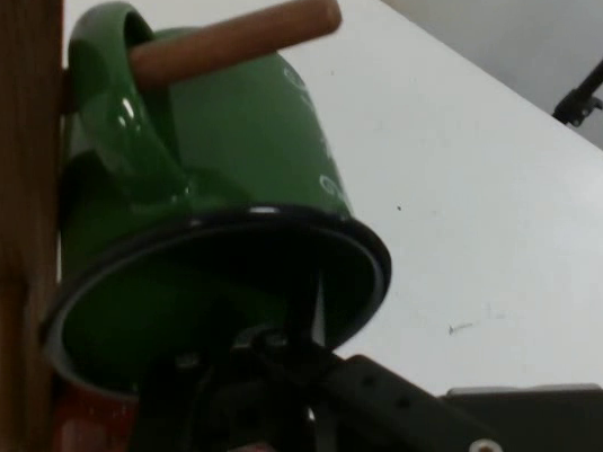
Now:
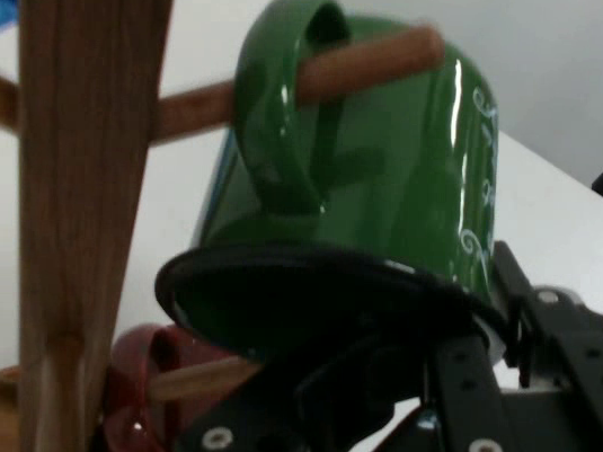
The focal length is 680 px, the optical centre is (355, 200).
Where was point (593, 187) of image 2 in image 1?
[554, 112]
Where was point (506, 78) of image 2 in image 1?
[475, 0]
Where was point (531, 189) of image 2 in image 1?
[491, 118]
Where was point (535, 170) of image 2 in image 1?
[496, 99]
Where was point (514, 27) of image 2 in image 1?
out of view
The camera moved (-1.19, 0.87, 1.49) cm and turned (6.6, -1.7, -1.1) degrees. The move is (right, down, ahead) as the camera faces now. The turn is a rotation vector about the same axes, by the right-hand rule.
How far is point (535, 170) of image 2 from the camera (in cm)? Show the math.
Match in image 1: (496, 99)
Lens distortion: small
Without the rotation = (496, 99) rotated by (-6.6, 1.7, 1.1) degrees = (517, 181)
Parallax in x = 517 - 535 = -18 px
Pixels from centre = 517 - 355 = 162 px
Depth = (focal length × move right - pixels from centre × move ahead) / parallax = (680 × (-1.19) - 162 × 1.49) / (-18) = (-809.2 - 241.38) / (-18) = -1050.58 / (-18) = 58.4 cm
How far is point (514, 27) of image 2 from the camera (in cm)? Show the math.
Match in image 1: out of view, so can't triangulate
Estimated depth ≈ 95.4 cm
